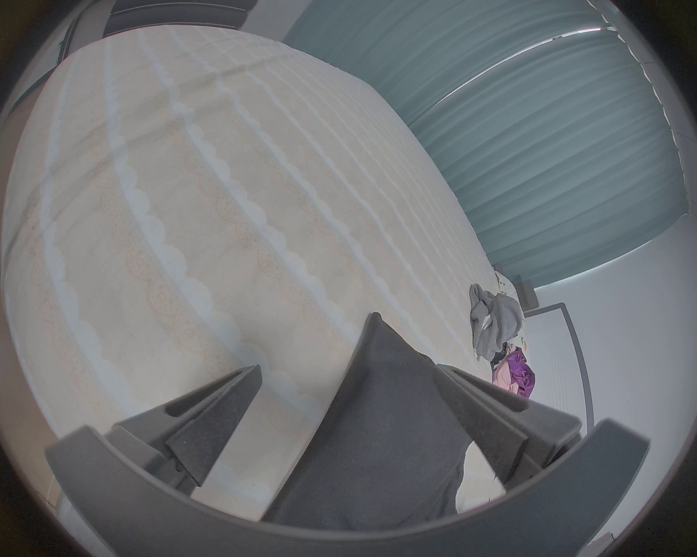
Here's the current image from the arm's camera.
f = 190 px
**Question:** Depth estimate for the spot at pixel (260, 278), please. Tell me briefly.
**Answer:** Around 5.3 inches.

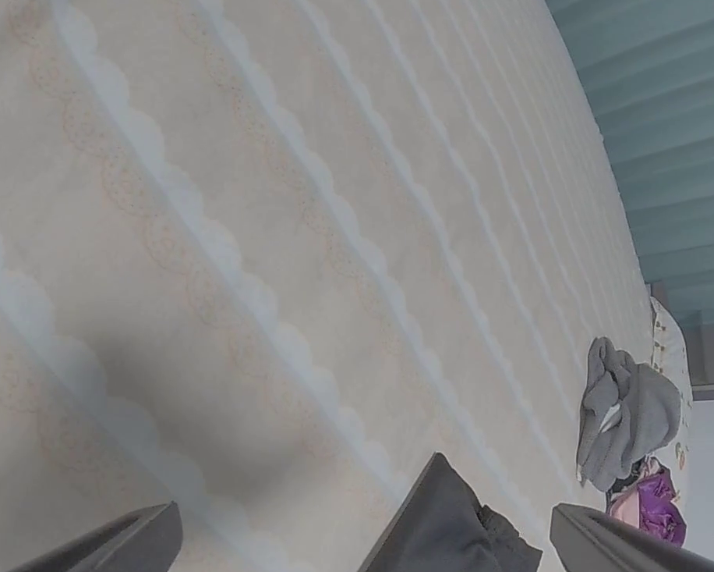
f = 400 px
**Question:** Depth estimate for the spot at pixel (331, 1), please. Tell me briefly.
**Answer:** Around 10.0 inches.

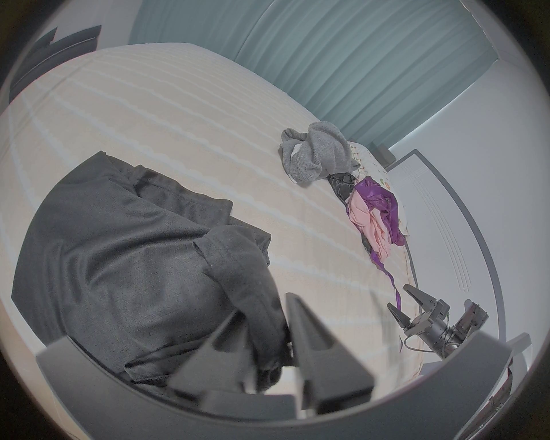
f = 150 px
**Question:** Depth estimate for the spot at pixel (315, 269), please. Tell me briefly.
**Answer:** Around 9.4 inches.

